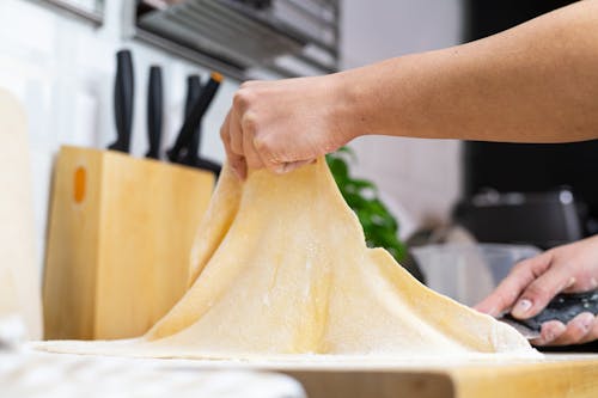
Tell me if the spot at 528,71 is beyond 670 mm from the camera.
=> Yes
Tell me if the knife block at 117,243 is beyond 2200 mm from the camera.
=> No
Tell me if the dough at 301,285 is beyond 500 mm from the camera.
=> Yes
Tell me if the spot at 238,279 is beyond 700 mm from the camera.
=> Yes
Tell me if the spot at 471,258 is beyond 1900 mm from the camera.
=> No
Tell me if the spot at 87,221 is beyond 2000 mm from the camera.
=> No
